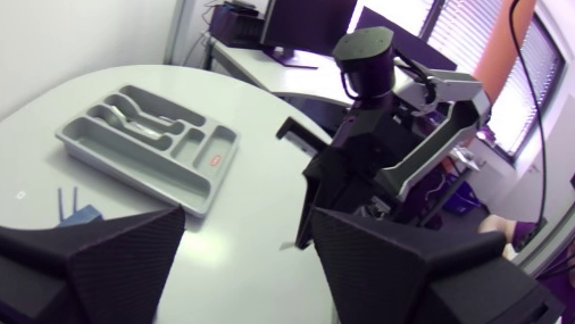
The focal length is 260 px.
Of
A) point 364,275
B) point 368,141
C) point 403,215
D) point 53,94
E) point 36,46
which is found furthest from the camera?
point 403,215

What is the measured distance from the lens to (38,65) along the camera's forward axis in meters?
0.422

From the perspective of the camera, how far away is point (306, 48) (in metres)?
1.392

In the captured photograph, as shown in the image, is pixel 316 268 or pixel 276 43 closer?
pixel 316 268

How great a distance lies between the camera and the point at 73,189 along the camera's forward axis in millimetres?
353

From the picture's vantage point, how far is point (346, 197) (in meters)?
0.251

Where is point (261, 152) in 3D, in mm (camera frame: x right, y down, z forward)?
(-67, -24, 676)

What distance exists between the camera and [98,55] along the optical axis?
26.99 inches

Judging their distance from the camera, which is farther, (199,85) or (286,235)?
(199,85)

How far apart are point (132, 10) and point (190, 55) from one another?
645 millimetres

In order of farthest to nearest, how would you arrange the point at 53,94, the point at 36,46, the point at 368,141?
the point at 53,94, the point at 36,46, the point at 368,141

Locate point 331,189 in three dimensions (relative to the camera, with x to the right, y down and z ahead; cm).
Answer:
(4.2, 2.6, 24.5)

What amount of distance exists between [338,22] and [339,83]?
392 mm

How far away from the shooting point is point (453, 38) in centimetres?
202.8

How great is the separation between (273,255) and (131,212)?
26.9cm

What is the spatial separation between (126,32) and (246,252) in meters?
0.953

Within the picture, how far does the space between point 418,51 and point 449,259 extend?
1.958 metres

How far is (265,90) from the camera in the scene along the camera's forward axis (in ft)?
3.413

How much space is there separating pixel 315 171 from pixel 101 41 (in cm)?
91.4

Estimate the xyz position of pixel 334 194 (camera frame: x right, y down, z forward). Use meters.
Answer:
(0.047, 0.032, 0.249)

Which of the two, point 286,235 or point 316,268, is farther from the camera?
point 286,235

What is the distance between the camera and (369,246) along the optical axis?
0.070 m

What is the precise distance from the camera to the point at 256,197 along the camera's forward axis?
0.548m
